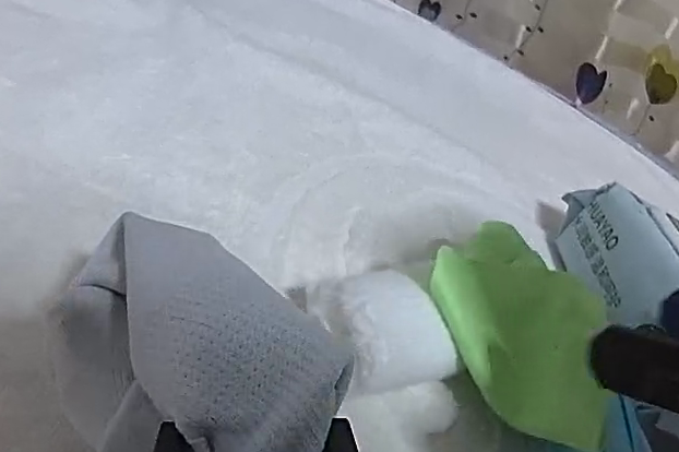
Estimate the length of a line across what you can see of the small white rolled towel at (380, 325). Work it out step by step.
True size: about 4.0 cm
Edge pixels: (356, 277), (411, 387)
Size in the image = sqrt((411 - 356)^2 + (387 - 277)^2) = 123 px
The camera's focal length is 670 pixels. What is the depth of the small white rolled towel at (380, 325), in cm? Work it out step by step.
Depth = focal length * true size / size in the image = 670 * 4.0 / 123 = 21.8 cm
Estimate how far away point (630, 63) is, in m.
0.679
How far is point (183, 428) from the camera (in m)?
0.110
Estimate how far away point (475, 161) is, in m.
0.369
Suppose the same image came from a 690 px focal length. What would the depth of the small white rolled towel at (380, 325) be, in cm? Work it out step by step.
Depth = focal length * true size / size in the image = 690 * 4.0 / 123 = 22.4 cm
